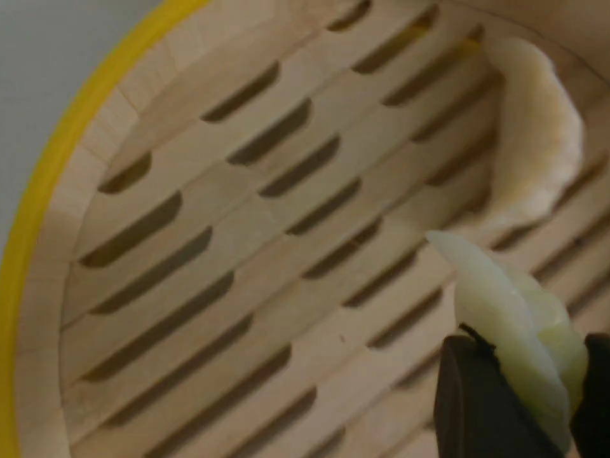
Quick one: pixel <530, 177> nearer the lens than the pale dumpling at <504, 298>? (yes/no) No
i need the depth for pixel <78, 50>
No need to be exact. 20 cm
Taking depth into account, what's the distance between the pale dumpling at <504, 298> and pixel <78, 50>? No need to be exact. 17 cm
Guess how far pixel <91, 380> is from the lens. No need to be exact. 16 cm
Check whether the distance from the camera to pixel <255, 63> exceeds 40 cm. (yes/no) No
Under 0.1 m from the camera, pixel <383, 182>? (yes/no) No
